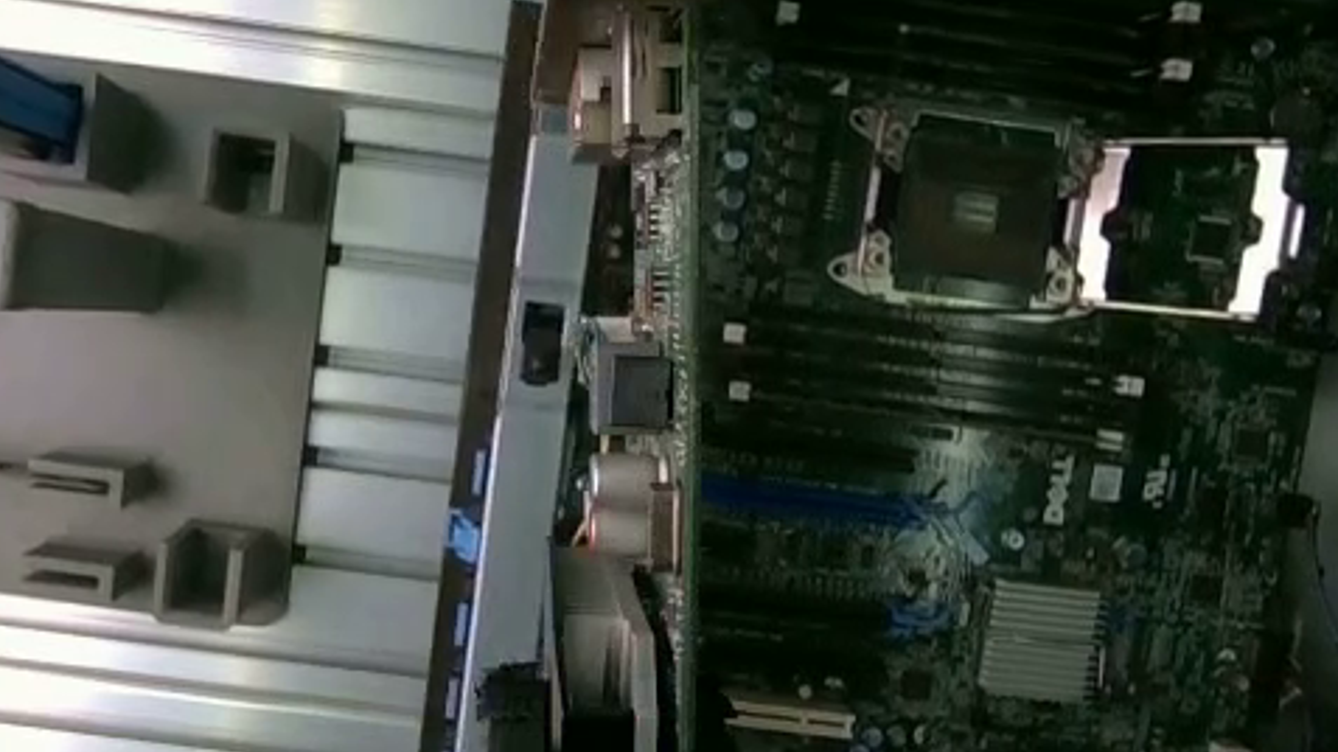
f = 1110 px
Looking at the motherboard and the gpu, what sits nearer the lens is the gpu.
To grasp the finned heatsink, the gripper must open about 4.4cm.
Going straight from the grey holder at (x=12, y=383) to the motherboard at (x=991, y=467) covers 37.7cm.
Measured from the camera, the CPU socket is 40.9cm away.
